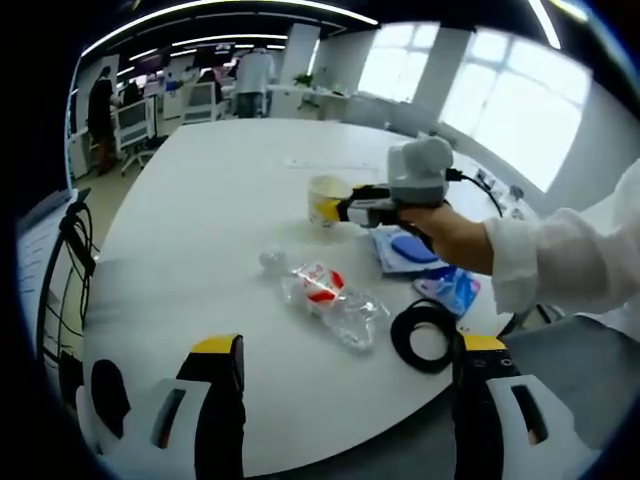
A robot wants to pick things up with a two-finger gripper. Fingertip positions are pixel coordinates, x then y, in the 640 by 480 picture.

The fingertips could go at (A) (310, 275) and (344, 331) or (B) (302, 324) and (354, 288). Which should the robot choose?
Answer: B

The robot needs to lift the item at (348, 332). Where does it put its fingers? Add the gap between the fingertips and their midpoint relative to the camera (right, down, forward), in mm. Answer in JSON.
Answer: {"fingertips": [[328, 346], [356, 288]], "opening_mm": 90, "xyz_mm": [4, 80, 242]}

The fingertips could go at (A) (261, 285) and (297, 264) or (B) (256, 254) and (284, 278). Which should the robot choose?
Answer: B

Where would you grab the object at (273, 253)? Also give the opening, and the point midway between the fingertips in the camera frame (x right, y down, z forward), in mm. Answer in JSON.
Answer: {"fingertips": [[253, 275], [287, 255]], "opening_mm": 62, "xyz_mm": [-98, 25, 285]}

